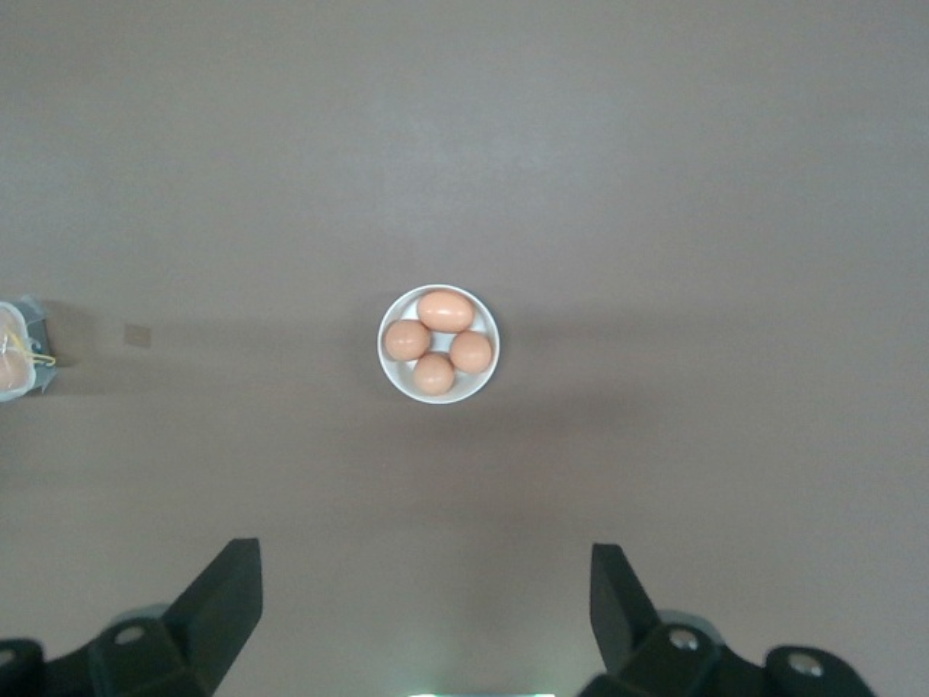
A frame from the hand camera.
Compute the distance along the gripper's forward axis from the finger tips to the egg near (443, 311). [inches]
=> 15.5in.
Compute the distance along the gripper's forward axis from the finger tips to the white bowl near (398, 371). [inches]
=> 16.1in.
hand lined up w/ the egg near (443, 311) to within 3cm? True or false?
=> False.
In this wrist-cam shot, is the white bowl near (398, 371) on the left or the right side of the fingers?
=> Left.
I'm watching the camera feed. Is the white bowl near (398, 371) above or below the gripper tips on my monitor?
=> Above.
